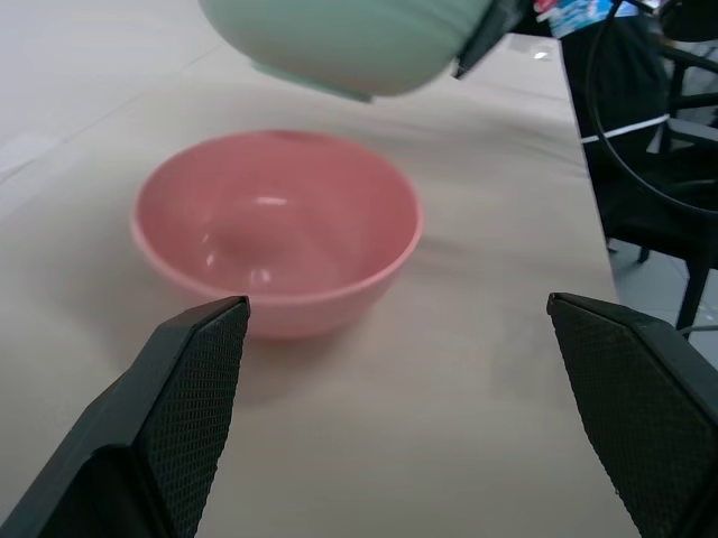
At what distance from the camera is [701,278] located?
2.874 ft

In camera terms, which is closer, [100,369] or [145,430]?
[145,430]

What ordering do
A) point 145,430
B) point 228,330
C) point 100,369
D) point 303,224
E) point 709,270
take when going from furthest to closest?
point 709,270
point 303,224
point 100,369
point 228,330
point 145,430

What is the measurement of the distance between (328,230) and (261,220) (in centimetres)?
4.1

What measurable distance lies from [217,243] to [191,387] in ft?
0.632

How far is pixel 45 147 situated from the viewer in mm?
335

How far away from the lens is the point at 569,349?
0.094m

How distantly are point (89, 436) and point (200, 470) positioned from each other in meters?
0.020

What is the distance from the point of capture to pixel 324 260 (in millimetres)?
255

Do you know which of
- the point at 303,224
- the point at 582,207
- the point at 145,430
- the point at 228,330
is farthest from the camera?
the point at 582,207

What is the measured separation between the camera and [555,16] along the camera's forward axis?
86.1 cm

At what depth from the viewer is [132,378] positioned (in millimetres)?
65

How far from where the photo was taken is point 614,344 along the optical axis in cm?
7.8

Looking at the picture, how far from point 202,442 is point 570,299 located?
78 mm

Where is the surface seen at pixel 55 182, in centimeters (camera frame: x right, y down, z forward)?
(-21.3, -6.2, 30.6)

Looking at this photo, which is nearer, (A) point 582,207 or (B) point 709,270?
(A) point 582,207

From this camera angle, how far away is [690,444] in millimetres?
60

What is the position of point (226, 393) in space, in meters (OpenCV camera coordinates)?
(-0.026, 0.024, 0.085)

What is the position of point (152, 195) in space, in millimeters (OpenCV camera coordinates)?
(-101, -37, 216)

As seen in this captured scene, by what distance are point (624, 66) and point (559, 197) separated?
2.343 feet

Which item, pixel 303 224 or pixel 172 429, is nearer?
pixel 172 429

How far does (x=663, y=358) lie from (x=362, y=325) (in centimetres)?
17.6

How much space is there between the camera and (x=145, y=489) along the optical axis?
5.9 cm
